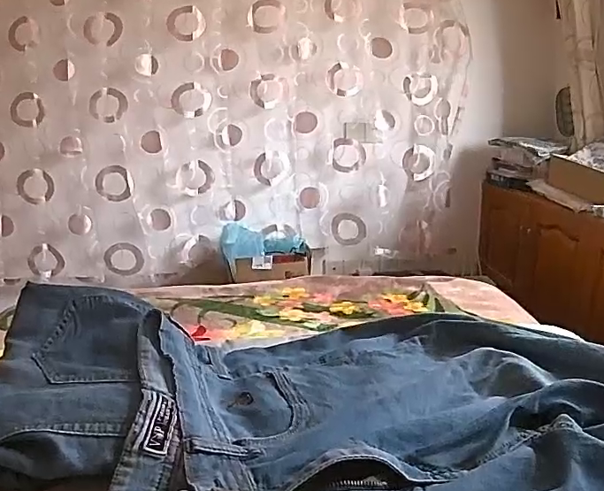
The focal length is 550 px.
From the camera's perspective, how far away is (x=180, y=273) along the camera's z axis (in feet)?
7.23

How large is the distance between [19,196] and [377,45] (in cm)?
156.4

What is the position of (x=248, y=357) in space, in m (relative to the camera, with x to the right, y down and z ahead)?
(-0.054, 0.112, 0.533)

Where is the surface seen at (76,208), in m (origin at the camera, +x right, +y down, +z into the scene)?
(-0.889, -0.178, 2.049)

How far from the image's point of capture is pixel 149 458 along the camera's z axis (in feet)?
1.09

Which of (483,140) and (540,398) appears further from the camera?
(483,140)

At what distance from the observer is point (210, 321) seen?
1344 mm

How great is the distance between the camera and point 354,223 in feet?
7.54

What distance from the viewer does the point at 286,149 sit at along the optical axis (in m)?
2.20

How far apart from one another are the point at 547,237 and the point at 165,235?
1.51 m

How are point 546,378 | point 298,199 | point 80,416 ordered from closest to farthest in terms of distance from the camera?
point 80,416, point 546,378, point 298,199

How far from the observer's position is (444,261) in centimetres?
241.2

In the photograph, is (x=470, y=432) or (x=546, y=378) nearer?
(x=470, y=432)

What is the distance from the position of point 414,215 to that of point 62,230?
4.814ft

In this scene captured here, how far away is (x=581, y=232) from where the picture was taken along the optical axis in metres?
1.77

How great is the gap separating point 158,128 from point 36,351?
1.73 meters

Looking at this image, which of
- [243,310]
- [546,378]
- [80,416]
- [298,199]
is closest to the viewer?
[80,416]

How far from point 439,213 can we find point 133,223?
127.5cm

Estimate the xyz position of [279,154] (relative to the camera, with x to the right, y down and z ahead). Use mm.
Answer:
(-89, -374, 2200)

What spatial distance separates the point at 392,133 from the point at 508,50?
0.73 meters

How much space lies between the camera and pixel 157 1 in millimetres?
1941

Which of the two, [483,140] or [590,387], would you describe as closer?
[590,387]

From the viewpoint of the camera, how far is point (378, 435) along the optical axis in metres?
0.37
